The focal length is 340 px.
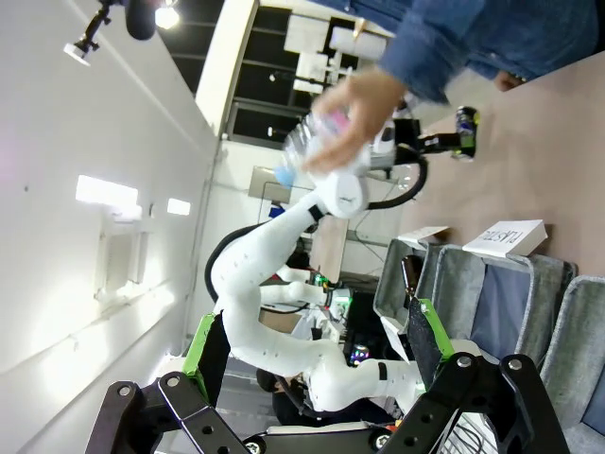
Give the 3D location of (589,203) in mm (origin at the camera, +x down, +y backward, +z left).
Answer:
(-44, -375, -418)

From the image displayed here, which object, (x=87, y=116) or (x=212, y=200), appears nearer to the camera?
(x=87, y=116)

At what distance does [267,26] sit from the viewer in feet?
16.696

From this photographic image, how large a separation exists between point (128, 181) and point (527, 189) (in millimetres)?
2879

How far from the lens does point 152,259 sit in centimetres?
349.5

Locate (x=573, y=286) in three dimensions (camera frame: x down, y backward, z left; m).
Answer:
(0.059, -0.301, -0.306)

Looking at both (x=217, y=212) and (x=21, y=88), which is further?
(x=217, y=212)

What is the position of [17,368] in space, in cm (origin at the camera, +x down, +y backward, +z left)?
(75.2, -134.1, 159.2)

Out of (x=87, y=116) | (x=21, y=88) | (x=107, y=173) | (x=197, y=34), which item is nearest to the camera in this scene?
(x=21, y=88)

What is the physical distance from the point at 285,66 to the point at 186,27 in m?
1.808

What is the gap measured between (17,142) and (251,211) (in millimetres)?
4193

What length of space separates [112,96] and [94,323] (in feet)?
5.640

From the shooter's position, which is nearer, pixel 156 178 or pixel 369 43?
pixel 156 178

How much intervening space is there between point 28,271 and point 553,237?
7.294 feet

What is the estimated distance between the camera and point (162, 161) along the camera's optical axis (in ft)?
10.932

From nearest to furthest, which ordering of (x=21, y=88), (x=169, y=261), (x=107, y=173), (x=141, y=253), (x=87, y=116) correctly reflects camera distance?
(x=21, y=88) → (x=87, y=116) → (x=107, y=173) → (x=141, y=253) → (x=169, y=261)

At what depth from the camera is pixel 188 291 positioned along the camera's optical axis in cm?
496.5

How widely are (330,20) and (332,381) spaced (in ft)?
18.441

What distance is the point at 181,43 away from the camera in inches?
187.85

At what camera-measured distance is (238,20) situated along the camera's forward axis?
15.812ft

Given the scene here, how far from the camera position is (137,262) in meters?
3.075

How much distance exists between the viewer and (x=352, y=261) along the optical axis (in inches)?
112.29

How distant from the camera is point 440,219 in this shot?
34.02 inches
